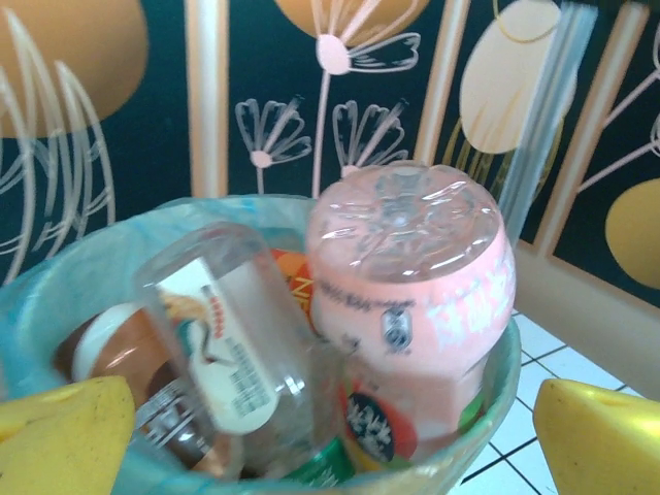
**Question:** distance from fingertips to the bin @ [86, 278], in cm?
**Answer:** 21.2 centimetres

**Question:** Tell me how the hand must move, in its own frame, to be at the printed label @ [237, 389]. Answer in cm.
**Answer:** Left by 4.0 centimetres, down by 5.8 centimetres, forward by 6.0 centimetres

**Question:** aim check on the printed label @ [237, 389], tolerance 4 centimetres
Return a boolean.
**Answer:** False

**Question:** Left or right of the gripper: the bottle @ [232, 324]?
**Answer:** Left

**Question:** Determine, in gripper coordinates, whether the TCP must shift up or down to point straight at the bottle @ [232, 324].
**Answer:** Down

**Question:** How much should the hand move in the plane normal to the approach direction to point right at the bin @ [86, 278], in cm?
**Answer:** Left by 14.8 centimetres, down by 5.2 centimetres

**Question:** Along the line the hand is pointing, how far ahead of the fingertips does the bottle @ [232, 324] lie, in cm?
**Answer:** 7.9 centimetres

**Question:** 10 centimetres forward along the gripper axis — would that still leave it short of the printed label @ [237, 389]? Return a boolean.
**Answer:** False

